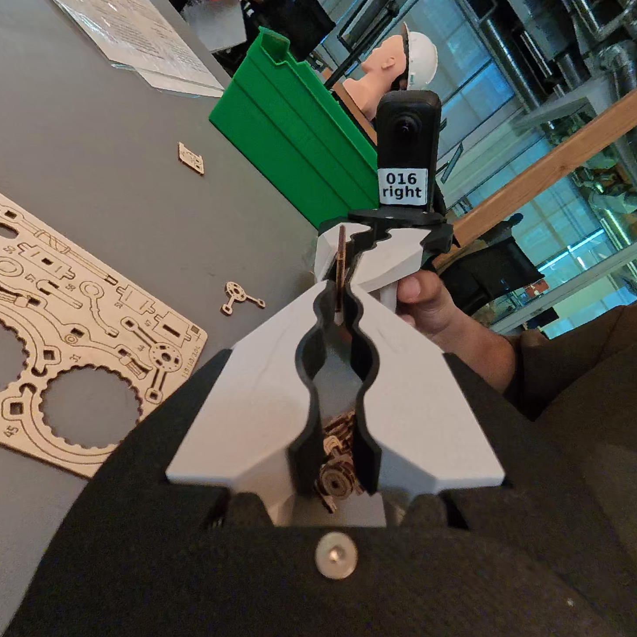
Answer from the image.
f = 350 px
Judging from the image, how far is the spot at pixel (313,36) from the spot at pixel (562,83), in cm? Say it as you would aloud. -> Three hundred sixty-two centimetres
Judging from the image, how far is the spot at pixel (166,352) from the spot at pixel (618,490), in cm? Say it as you would aloud. -> Thirty-one centimetres
Judging from the image, how far is the spot at pixel (284,288) from the spot at pixel (45,387), in cm? Say it as you would aloud. -> Nineteen centimetres
Between the spot at pixel (313,36) and the spot at pixel (618,490), which is further from where the shot was taken? -> The spot at pixel (313,36)
Quick one: the spot at pixel (450,256) nearer the lens than the spot at pixel (562,83)? Answer yes or no. -> Yes
Figure out whether the spot at pixel (45,387) or the spot at pixel (284,288) is nearer the camera. -> The spot at pixel (45,387)
How far is the spot at pixel (166,352) from me, looking through this camera, in cm? Say it as you would aloud. -> Eighteen centimetres
